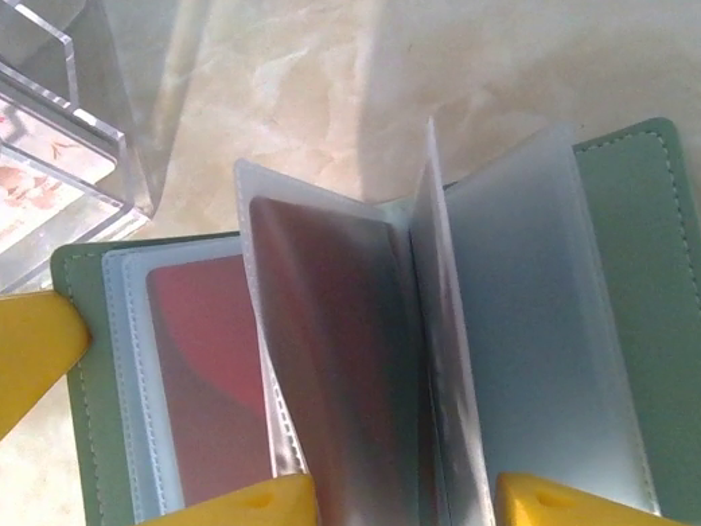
1. Does the hand's line of travel pass the dark reddish card near (337, 374) at a distance of 4.4 cm or less?
a: No b: Yes
b
2. Does the hand's line of travel pass the brighter red card near (202, 362) at a distance of 2.3 cm or less?
a: Yes b: No
b
3. what depth is the dark reddish card near (337, 374) at
a: 7 cm b: 10 cm c: 5 cm
b
